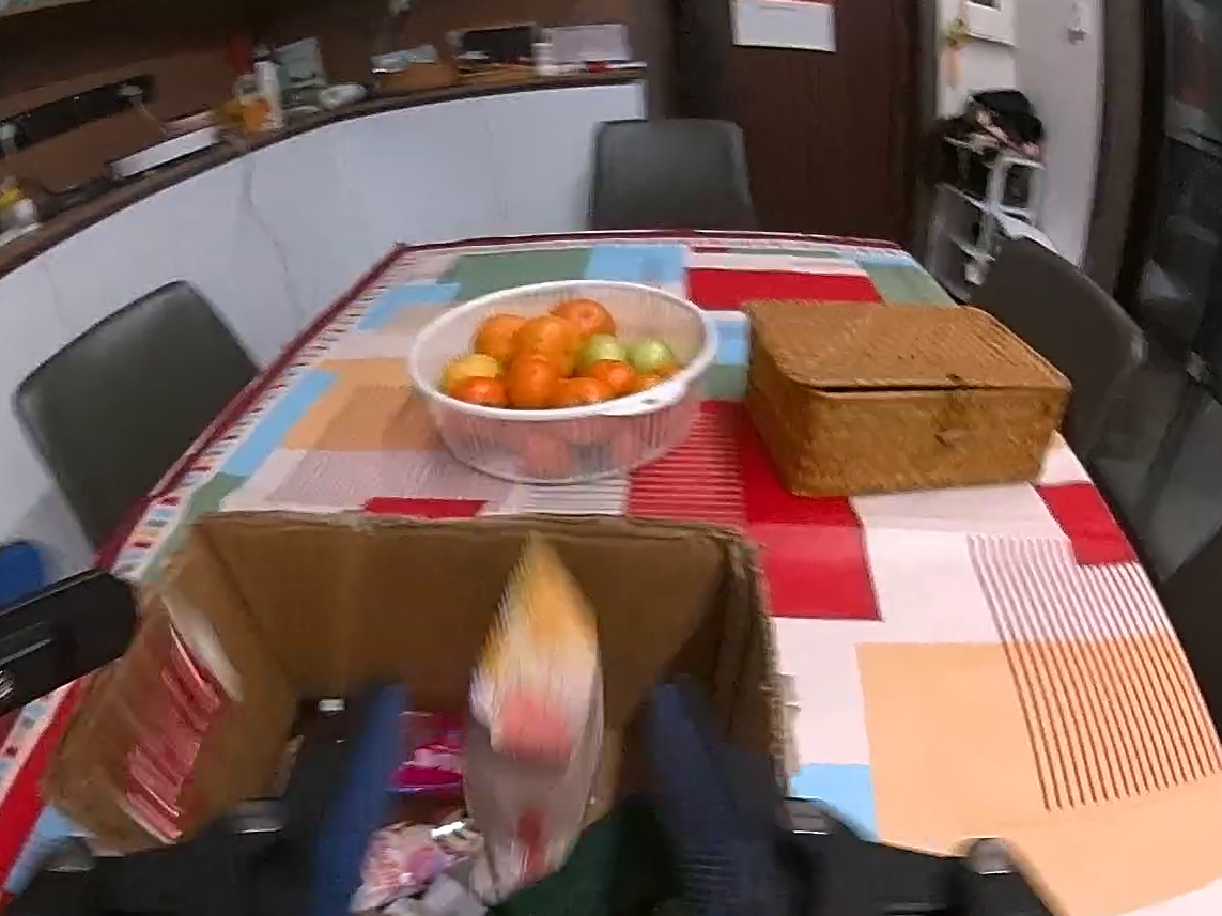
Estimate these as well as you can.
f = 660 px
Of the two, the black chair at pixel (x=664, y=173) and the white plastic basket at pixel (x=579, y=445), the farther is the black chair.
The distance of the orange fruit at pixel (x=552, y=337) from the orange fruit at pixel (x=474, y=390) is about 103 mm.
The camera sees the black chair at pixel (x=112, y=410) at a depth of 760 mm.
